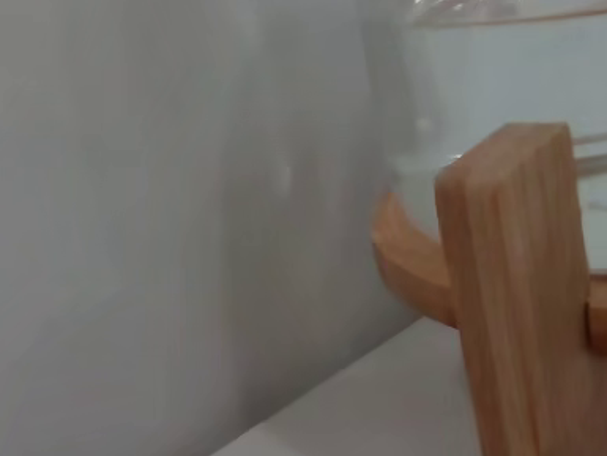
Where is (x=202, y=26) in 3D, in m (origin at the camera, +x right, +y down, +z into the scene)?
(-0.038, -0.077, 0.364)

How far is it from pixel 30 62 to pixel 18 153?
31mm

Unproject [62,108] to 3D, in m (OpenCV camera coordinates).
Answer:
(-0.083, -0.042, 0.328)

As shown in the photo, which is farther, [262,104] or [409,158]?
[262,104]

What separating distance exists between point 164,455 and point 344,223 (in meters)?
0.130

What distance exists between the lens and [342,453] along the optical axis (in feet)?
1.180

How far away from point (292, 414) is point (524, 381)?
0.662 ft

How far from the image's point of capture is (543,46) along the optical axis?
221mm

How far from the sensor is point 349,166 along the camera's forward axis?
42.9 cm

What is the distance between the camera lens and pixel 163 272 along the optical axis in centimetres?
37.0

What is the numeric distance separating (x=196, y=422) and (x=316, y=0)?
180 millimetres

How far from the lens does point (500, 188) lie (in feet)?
0.621

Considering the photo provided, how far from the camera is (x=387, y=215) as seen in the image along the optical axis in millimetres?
288

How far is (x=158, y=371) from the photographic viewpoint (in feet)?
1.230

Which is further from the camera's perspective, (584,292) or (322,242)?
(322,242)

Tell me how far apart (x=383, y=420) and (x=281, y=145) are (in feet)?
0.390

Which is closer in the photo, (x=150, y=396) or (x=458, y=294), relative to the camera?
(x=458, y=294)

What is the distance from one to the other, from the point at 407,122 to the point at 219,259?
0.495 ft

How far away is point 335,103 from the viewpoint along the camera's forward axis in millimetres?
417

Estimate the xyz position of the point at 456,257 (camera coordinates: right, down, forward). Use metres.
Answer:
(0.030, 0.006, 0.195)

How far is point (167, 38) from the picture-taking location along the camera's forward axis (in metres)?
0.354
